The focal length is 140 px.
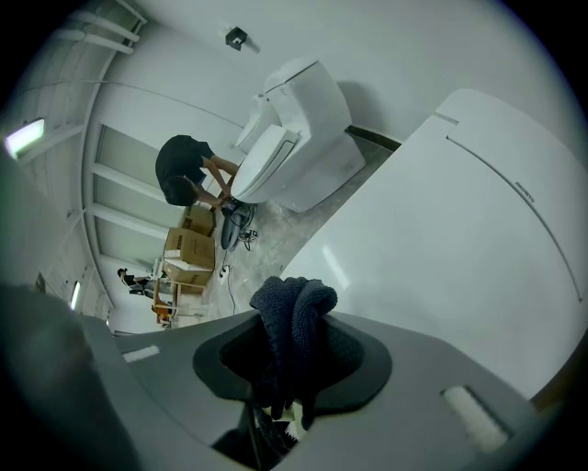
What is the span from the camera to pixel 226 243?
1452 mm

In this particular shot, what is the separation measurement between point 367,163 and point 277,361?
3.188ft

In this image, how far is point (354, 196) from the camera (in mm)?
200

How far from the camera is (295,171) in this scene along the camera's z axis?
61.8 cm

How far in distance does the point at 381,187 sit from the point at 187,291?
2321mm

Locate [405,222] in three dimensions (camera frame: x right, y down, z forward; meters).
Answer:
(0.136, -0.021, 0.142)

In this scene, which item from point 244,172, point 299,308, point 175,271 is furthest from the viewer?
point 175,271

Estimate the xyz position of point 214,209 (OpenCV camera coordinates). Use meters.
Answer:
(-1.455, -0.549, 2.307)

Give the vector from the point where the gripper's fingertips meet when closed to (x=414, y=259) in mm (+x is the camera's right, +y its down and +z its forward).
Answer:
(142, -30, 20)

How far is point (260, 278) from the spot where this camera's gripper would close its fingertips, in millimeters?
998

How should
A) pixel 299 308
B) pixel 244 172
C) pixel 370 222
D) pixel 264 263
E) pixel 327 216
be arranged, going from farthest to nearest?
1. pixel 264 263
2. pixel 327 216
3. pixel 244 172
4. pixel 370 222
5. pixel 299 308

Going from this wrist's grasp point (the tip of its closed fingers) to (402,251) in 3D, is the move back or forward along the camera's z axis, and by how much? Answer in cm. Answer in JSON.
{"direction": "forward", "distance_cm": 3.1}

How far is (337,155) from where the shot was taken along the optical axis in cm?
64.2

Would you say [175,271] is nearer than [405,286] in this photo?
No

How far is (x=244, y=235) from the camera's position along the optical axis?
120.8cm

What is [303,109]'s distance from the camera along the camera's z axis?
40.3 cm

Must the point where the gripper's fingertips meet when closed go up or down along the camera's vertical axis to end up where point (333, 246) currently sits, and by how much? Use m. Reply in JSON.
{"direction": "up", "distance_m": 0.043}

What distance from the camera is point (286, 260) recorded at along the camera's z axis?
3.039 ft

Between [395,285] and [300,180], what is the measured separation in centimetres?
68.9

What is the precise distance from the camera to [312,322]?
0.259ft

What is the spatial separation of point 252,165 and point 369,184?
2.050ft

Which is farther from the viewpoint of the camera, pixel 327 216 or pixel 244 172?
pixel 327 216

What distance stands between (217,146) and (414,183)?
2510 millimetres

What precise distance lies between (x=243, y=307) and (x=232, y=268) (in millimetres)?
425

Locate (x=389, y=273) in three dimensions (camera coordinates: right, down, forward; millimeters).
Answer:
(112, 40, 142)

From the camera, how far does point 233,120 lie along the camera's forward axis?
1.555 m

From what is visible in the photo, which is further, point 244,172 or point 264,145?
point 244,172
